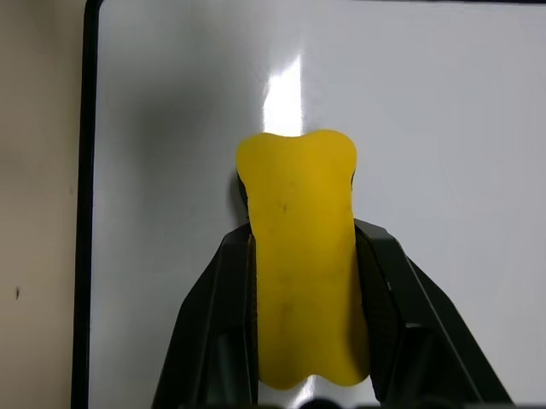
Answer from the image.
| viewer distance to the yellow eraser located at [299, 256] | 8.4cm |
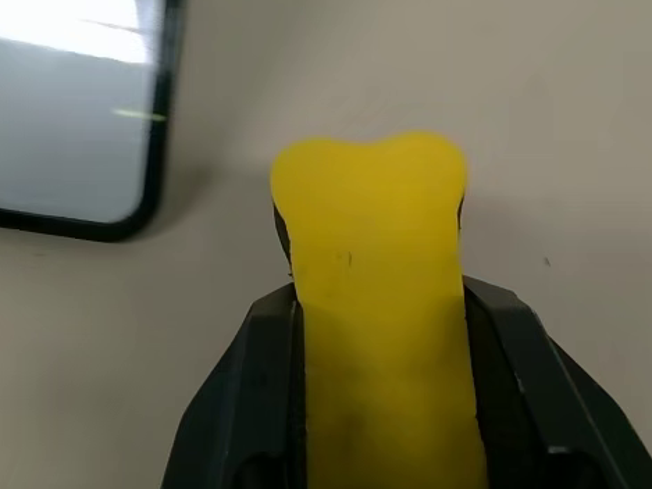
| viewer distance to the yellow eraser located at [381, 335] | 8.3cm |
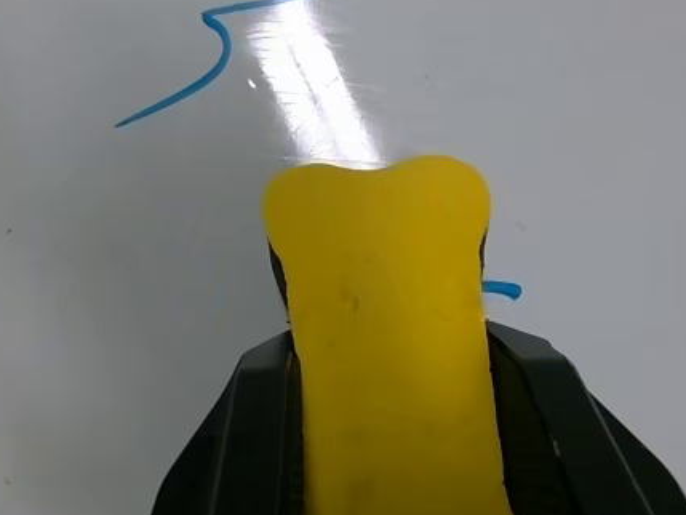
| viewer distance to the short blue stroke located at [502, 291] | 12.6cm |
